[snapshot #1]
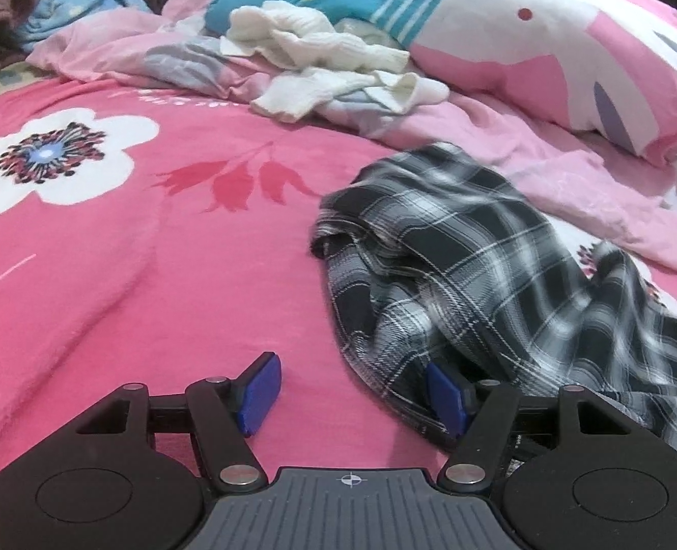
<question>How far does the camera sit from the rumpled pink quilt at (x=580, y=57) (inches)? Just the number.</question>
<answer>16</answer>
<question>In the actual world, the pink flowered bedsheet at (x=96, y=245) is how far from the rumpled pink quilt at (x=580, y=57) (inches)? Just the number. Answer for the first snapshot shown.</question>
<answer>25</answer>
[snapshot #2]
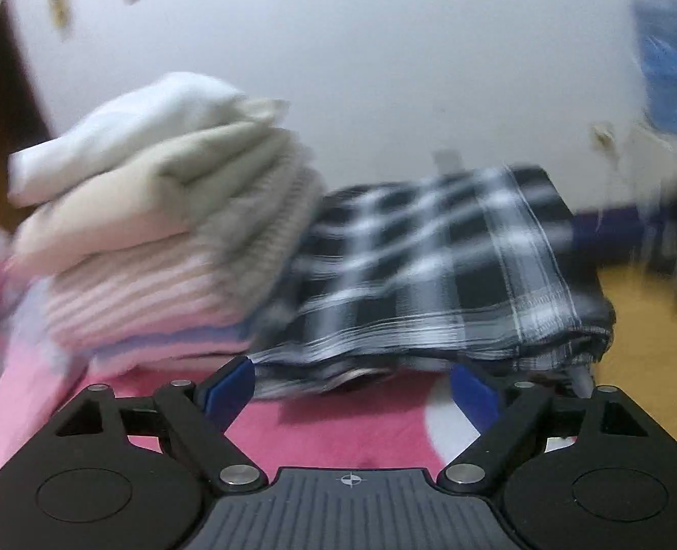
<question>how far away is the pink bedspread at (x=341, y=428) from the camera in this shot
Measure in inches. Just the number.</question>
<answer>8</answer>
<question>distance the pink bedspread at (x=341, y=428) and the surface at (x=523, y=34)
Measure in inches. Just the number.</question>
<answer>42</answer>
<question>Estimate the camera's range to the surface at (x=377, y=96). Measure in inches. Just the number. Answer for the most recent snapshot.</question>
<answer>40</answer>
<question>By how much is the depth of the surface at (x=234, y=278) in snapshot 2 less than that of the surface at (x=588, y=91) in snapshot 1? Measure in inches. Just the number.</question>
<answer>9</answer>
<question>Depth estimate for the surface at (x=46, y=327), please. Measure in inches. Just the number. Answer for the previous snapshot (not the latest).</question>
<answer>5</answer>
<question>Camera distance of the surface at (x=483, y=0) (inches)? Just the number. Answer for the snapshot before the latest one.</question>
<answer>17</answer>
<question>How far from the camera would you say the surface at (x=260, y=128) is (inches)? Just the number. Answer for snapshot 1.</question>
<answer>16</answer>
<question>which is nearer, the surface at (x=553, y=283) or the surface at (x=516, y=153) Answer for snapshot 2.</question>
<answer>surface at (x=553, y=283)</answer>
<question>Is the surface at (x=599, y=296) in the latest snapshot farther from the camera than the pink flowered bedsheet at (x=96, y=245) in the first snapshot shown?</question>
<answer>no</answer>
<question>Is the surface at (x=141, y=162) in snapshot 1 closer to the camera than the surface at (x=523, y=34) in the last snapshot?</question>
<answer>yes</answer>
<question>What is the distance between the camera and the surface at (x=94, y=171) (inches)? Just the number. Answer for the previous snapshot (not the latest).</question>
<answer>10</answer>
